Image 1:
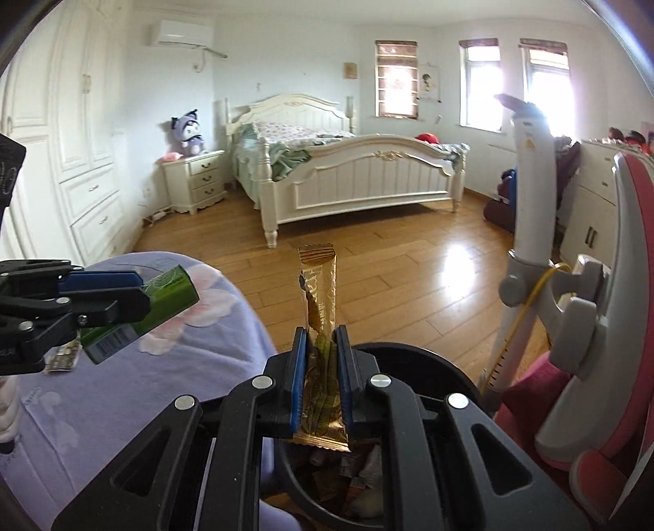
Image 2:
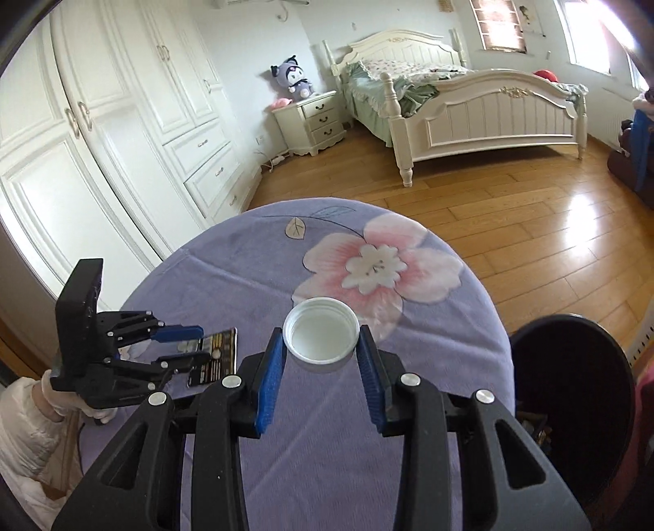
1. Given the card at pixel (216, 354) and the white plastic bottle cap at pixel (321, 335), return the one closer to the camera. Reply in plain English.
When the card at pixel (216, 354) and the white plastic bottle cap at pixel (321, 335) are compared by distance to the camera, the closer is the white plastic bottle cap.
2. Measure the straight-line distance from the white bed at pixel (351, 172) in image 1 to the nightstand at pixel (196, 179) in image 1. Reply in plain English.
The distance from the white bed at pixel (351, 172) in image 1 to the nightstand at pixel (196, 179) in image 1 is 5.4 feet.
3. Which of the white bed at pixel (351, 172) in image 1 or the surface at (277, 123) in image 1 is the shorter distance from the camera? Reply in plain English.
Between the white bed at pixel (351, 172) in image 1 and the surface at (277, 123) in image 1, the one that comes first in depth is the white bed at pixel (351, 172) in image 1.
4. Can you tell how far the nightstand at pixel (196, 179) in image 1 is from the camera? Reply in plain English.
The depth of the nightstand at pixel (196, 179) in image 1 is 7.4 feet.
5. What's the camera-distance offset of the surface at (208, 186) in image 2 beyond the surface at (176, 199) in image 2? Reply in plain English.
The depth offset of the surface at (208, 186) in image 2 relative to the surface at (176, 199) in image 2 is 1.0 feet.
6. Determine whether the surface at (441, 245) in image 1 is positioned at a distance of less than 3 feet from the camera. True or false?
false
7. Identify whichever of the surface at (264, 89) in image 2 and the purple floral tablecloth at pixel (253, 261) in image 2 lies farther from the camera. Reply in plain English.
Of the surface at (264, 89) in image 2 and the purple floral tablecloth at pixel (253, 261) in image 2, the one farther from the camera is the surface at (264, 89) in image 2.
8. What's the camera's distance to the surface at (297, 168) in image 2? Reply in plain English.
The surface at (297, 168) in image 2 appears at a camera distance of 7.3 feet.
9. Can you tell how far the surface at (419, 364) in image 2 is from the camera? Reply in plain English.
The camera is separated from the surface at (419, 364) in image 2 by 0.5 feet.
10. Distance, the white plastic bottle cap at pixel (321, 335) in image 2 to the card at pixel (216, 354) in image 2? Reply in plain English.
Measured in 3D, the distance from the white plastic bottle cap at pixel (321, 335) in image 2 to the card at pixel (216, 354) in image 2 is 0.5 feet.
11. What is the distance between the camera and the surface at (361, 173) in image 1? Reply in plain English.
The surface at (361, 173) in image 1 sits 5.4 feet from the camera.
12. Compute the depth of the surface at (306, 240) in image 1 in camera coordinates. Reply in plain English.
From the lens, the surface at (306, 240) in image 1 is about 5.4 feet away.
